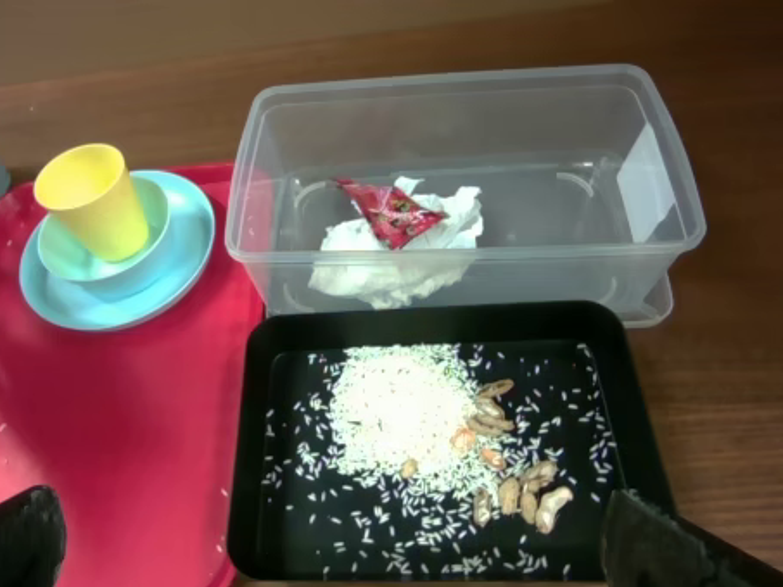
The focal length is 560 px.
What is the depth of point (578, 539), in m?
0.357
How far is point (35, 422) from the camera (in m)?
0.450
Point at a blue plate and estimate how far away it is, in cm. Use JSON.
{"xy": [57, 299], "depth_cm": 50.1}
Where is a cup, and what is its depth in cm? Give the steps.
Location: (85, 192)
Endpoints: (71, 230), (128, 172)
Apparent size = √((128 - 71)² + (230 - 172)²) = 81 px
True size ≈ 6.9 cm
Distance = focal length × true size / apparent size = 560 × 6.9 / 81 = 47.7 cm
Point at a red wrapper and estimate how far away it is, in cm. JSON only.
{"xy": [400, 218], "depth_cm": 44.7}
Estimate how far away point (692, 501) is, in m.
0.358
